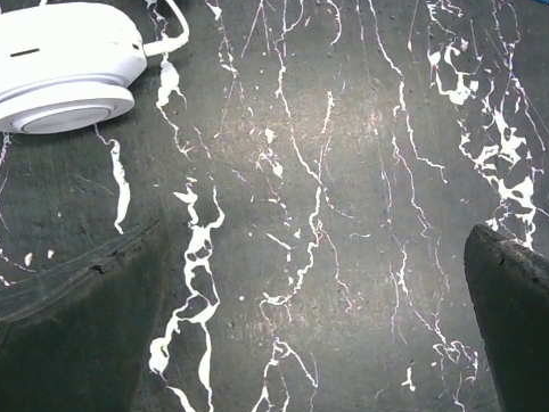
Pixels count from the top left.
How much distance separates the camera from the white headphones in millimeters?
212

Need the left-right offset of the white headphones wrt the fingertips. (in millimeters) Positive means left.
121

